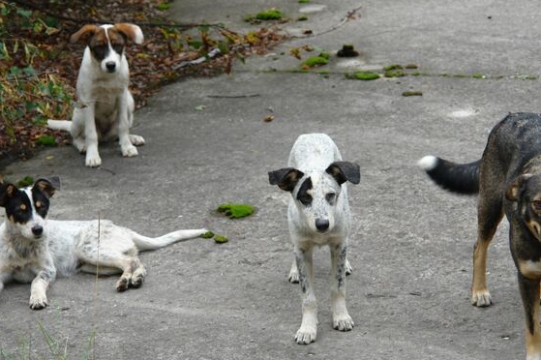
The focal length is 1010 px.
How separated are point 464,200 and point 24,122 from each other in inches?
182

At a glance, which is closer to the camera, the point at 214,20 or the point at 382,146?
the point at 382,146

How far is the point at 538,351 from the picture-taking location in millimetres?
5254

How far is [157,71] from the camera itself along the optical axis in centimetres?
1146

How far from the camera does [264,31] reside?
11995 mm

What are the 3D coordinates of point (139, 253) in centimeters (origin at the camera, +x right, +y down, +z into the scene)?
(-93, 52, 725)

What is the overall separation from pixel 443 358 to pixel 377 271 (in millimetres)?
1260

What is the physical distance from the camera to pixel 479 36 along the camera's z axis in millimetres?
11520

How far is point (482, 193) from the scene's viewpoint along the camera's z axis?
20.1ft

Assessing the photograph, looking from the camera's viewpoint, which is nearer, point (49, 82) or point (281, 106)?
point (49, 82)

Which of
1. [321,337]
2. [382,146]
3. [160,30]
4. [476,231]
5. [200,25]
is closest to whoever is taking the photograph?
[321,337]

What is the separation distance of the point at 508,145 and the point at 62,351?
2832 millimetres

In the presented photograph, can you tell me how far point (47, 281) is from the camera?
22.2 ft

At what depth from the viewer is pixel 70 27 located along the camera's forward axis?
40.2 feet

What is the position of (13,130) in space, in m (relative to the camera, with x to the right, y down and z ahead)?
(-2.31, -0.45, 9.12)

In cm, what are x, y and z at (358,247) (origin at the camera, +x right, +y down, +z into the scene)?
(61, 47, 706)

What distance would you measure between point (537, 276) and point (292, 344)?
4.81 feet

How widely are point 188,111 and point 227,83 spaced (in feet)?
2.72

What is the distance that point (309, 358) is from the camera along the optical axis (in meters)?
5.65

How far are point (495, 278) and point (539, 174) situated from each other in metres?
1.55

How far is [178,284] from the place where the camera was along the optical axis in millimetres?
6740

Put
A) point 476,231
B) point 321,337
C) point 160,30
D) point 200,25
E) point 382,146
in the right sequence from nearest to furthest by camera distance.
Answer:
point 321,337 → point 476,231 → point 382,146 → point 200,25 → point 160,30

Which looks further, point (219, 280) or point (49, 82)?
point (49, 82)
